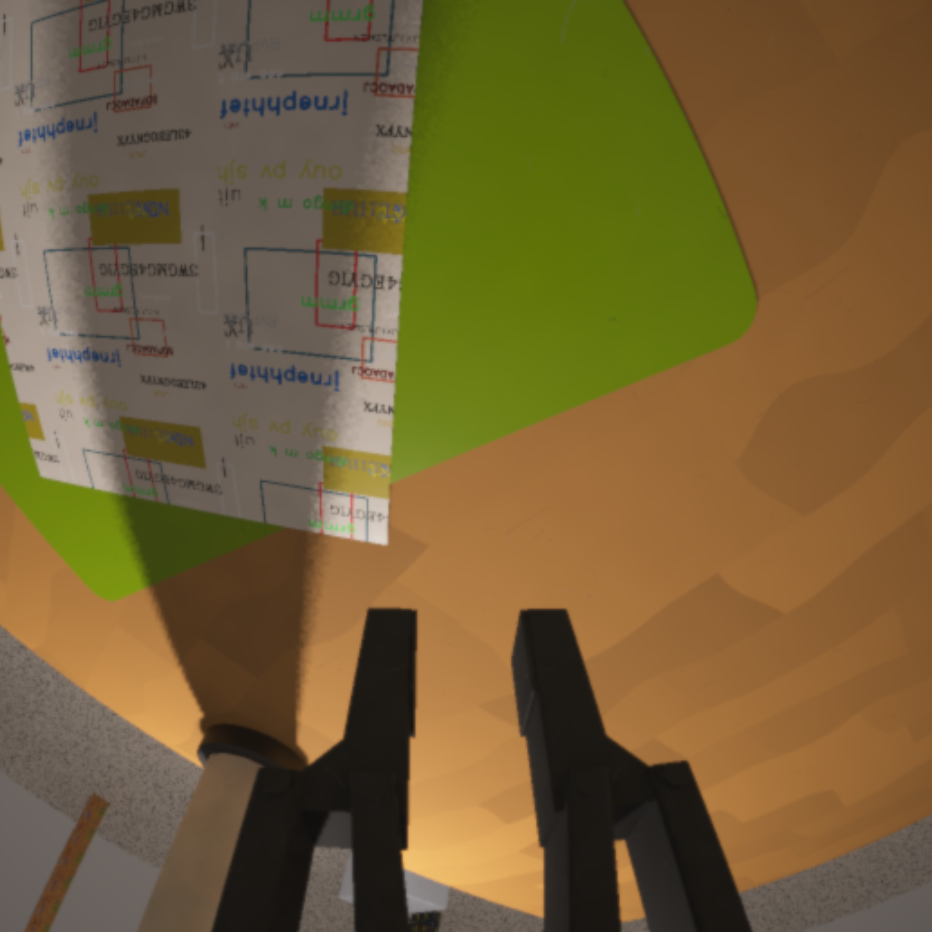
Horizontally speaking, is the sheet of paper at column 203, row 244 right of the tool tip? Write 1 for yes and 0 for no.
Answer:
0
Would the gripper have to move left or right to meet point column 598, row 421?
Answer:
Easy: right.
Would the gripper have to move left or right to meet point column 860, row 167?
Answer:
Confirmed: right.
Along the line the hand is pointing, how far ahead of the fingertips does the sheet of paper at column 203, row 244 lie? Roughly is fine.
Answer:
14 cm more.
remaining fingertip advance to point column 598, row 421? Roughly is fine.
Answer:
11 cm or so.
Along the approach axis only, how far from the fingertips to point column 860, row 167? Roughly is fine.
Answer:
Approx. 10 cm.
